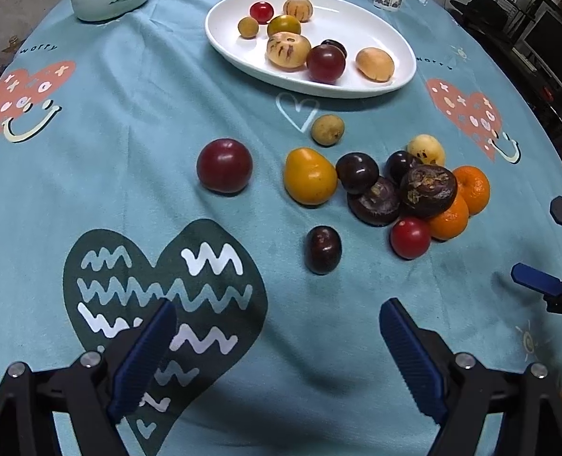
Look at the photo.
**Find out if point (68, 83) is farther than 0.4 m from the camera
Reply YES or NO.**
NO

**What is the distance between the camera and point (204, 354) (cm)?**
about 15.9 cm

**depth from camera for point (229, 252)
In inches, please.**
about 7.2 in

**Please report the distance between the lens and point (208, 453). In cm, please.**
about 13.3 cm

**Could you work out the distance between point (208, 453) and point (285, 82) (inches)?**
about 11.3 in

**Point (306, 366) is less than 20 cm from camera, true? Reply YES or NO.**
YES

